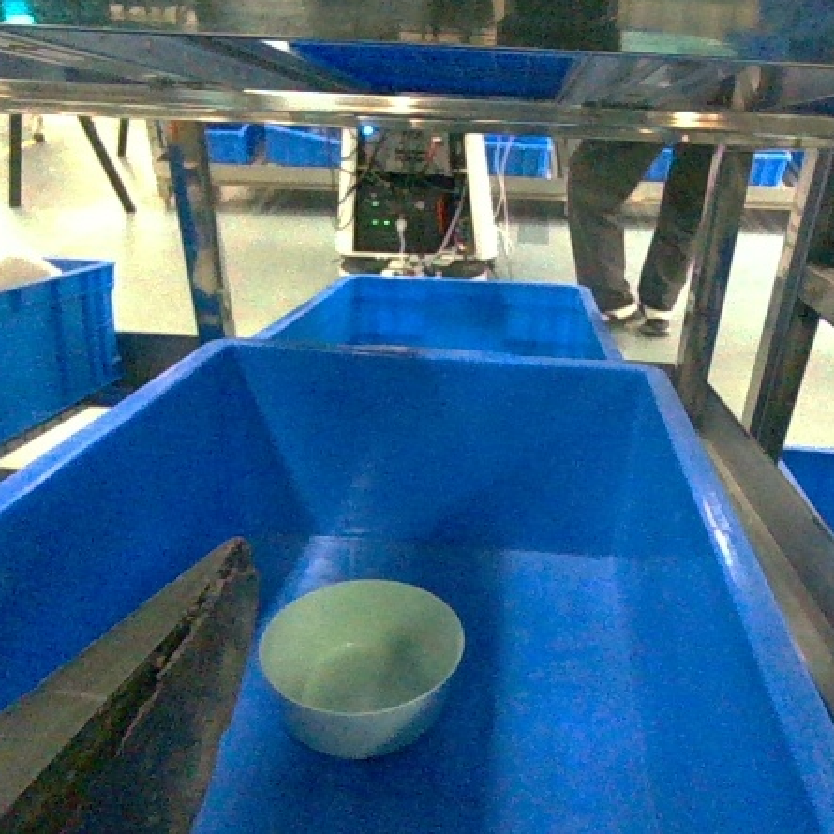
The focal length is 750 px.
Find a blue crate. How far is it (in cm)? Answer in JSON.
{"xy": [366, 310], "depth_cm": 99.8}
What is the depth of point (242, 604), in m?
0.09
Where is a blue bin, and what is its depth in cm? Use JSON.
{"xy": [634, 694], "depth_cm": 47.8}
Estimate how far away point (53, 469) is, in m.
0.37
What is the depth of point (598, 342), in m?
0.74
